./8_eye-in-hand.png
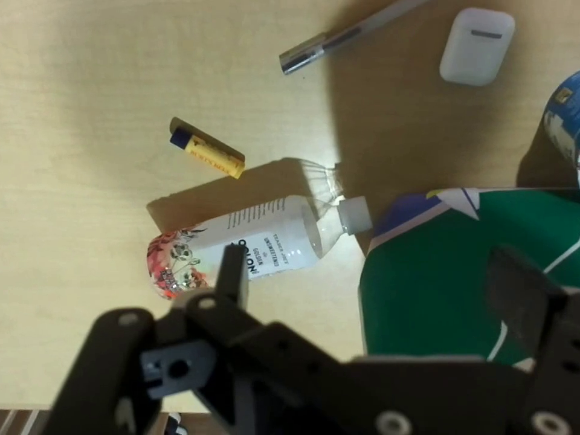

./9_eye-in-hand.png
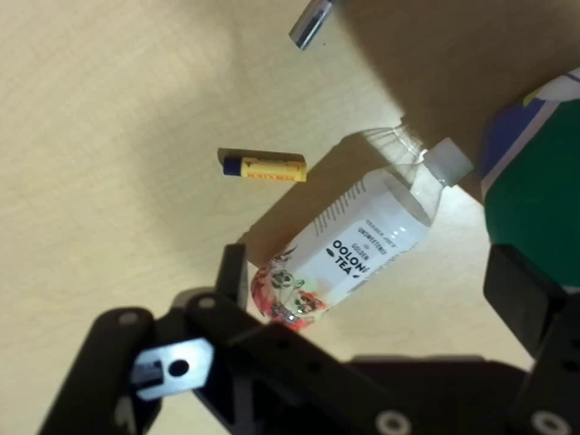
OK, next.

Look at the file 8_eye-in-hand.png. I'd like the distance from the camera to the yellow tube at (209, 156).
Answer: 38.6 cm
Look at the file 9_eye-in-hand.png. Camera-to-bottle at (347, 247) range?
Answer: 33.8 cm
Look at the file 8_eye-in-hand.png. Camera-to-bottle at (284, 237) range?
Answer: 37.2 cm
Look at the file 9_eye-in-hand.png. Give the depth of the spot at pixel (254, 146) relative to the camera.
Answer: 36.5 cm
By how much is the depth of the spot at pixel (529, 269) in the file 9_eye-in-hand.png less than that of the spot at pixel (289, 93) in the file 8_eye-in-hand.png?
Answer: 23.2 cm
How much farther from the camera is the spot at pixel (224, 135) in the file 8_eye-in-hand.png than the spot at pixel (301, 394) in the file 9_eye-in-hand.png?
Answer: 31.3 cm
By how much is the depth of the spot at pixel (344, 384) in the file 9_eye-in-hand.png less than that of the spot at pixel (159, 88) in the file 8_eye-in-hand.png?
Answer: 29.5 cm
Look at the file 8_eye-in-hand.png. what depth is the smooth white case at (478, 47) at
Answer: 32.1 cm
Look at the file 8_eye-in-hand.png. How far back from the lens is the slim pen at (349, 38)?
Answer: 34.0 cm
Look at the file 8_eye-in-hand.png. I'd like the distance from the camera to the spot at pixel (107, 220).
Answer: 44.7 cm
